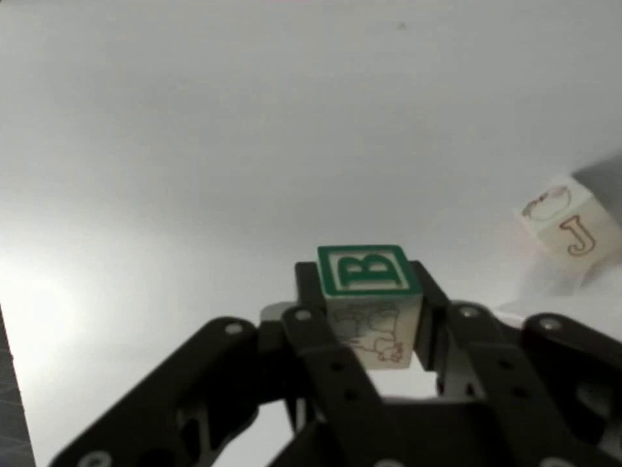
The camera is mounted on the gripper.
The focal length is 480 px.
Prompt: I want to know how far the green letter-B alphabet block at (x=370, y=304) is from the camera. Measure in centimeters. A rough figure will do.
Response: 14 cm

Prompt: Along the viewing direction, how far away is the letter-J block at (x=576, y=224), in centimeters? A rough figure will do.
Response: 22 cm

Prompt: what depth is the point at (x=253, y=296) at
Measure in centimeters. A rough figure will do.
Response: 30 cm

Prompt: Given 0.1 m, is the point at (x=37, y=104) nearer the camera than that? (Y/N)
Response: N

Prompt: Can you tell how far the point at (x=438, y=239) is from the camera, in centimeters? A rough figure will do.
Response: 27 cm

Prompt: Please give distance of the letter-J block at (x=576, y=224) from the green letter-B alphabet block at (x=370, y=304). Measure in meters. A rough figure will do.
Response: 0.13 m

